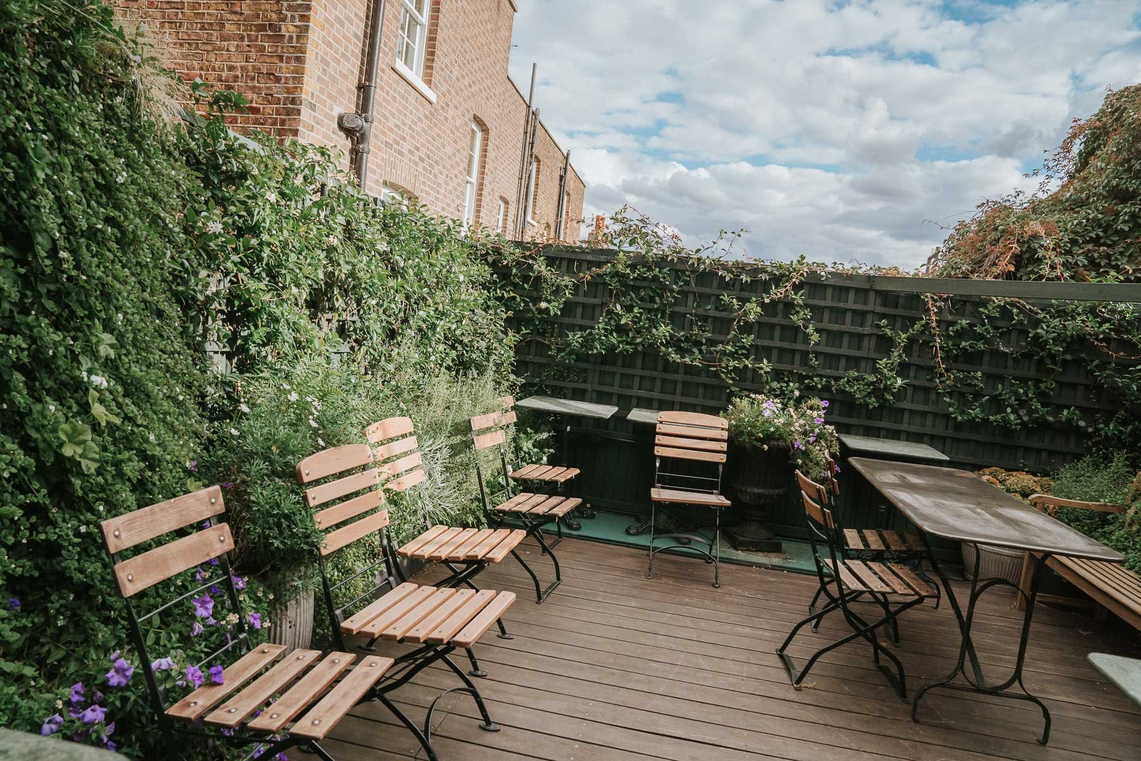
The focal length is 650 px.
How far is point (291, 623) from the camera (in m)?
2.777
